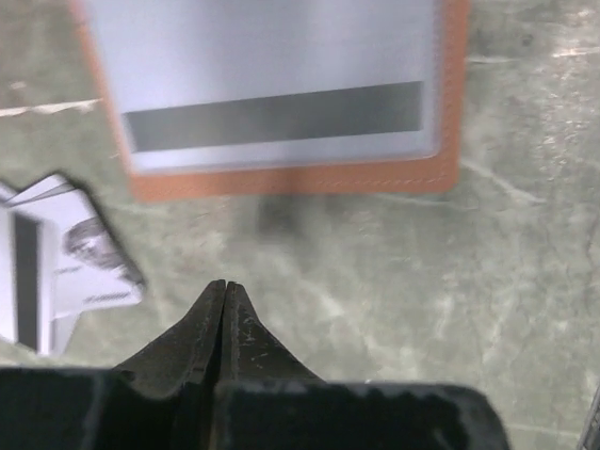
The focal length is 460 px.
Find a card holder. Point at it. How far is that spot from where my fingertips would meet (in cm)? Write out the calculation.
Where the fingertips would meet: pixel (228, 291), depth ≈ 14.9 cm
Card holder: pixel (233, 123), depth ≈ 14.3 cm
Ahead = object depth - fingertip depth = 14.3 - 14.9 = -0.6 cm
Right of the fingertips ≈ 0.2 cm
Down from the fingertips ≈ -5.3 cm
Total distance = sqrt(ahead^2 + right^2 + down^2) = sqrt((-0.6)^2 + 0.2^2 + (-5.3)^2) = 5.3 cm
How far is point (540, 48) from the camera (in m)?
0.112
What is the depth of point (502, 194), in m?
0.134
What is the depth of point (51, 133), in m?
0.163
